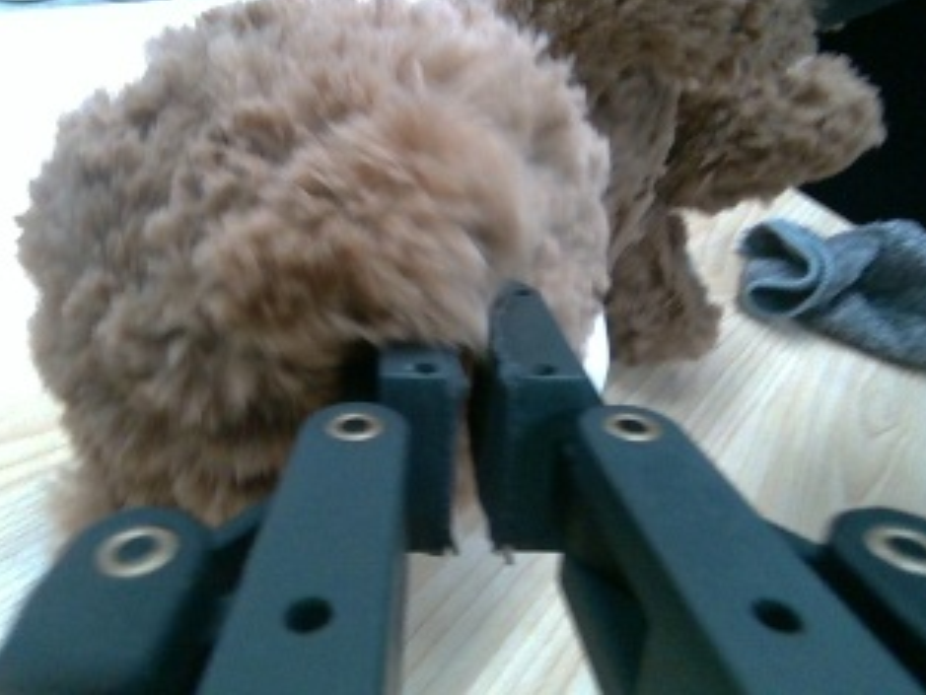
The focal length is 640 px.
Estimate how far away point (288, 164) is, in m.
0.087
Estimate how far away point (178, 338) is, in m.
0.096
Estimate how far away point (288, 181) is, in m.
0.087
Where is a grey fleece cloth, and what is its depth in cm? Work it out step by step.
Pixel: (886, 288)
Opposite edges: (869, 349), (910, 223)
Apparent span = sqrt((910 - 869)**2 + (349 - 223)**2) = 133 px
True span ~ 8.0 cm
Distance = focal length * true span / apparent span = 640 * 8.0 / 133 = 38.5 cm
